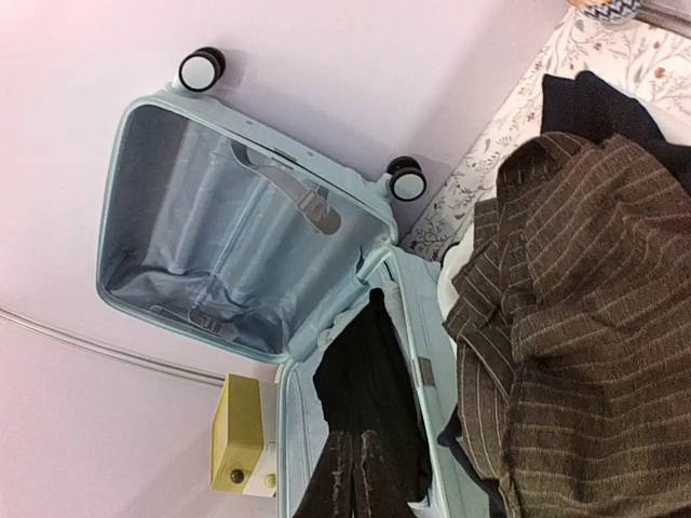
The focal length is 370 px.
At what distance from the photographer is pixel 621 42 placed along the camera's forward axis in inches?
12.15

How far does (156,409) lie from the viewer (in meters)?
0.817

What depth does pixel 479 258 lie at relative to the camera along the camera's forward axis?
0.277 meters

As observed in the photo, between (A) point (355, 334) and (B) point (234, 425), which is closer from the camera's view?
(A) point (355, 334)

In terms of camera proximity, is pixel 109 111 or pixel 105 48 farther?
pixel 109 111

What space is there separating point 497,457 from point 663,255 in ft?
0.479

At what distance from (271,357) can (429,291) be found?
421 mm

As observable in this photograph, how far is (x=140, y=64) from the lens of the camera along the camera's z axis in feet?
1.352

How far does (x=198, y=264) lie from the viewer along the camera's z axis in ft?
2.205

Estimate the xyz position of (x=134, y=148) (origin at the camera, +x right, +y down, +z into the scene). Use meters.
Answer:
(-0.296, -0.151, 0.438)

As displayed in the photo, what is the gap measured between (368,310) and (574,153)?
12.88 inches

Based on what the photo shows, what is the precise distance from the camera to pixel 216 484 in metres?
0.636

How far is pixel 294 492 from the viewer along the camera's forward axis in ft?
1.777

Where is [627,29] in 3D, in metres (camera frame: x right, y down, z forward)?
(0.344, -0.279, 0.299)

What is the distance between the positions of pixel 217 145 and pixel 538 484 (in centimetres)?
54.4

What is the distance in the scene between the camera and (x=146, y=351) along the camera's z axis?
0.868 m

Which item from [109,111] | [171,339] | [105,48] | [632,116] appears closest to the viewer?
[632,116]

